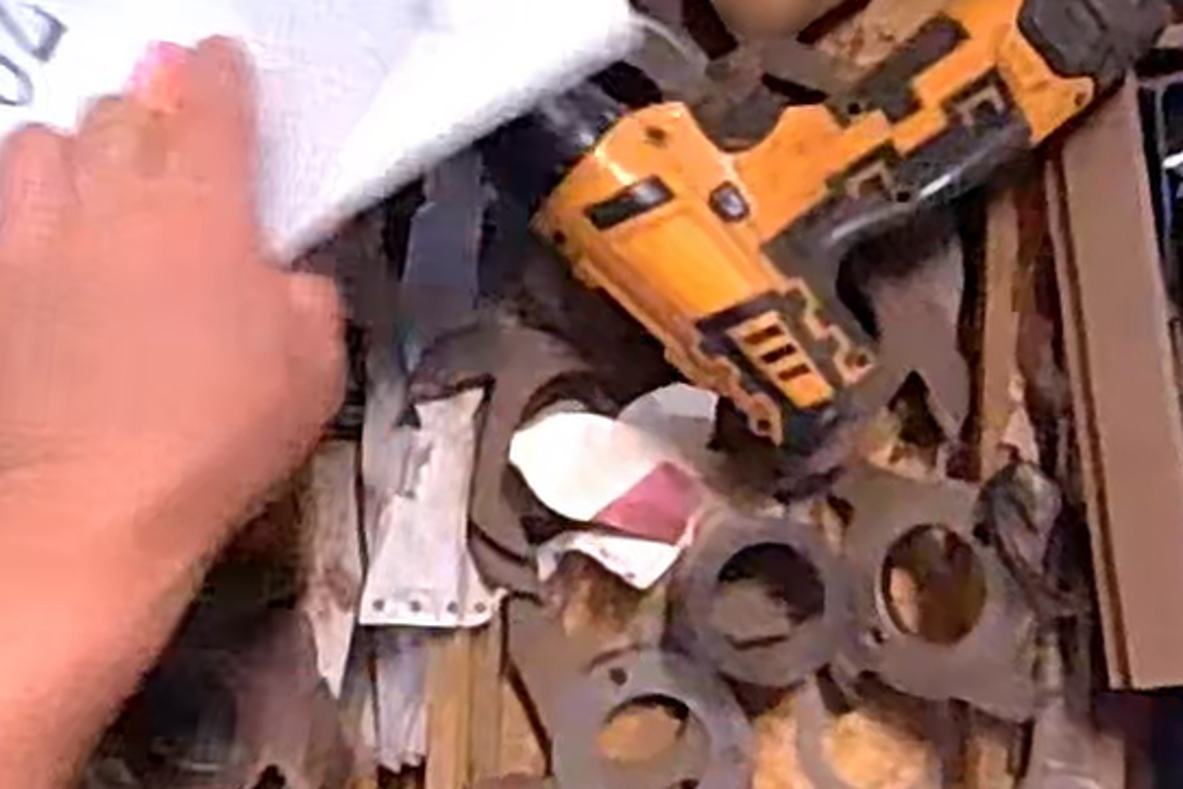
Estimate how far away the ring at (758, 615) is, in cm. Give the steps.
Endpoints: (764, 511), (764, 697)
Physical size: about 6.4 cm
Apparent size = 697 - 511 = 186 px
Focal length: about 1560 px
Depth = focal length * physical size / apparent size = 1560 * 6.4 / 186 = 53.7 cm
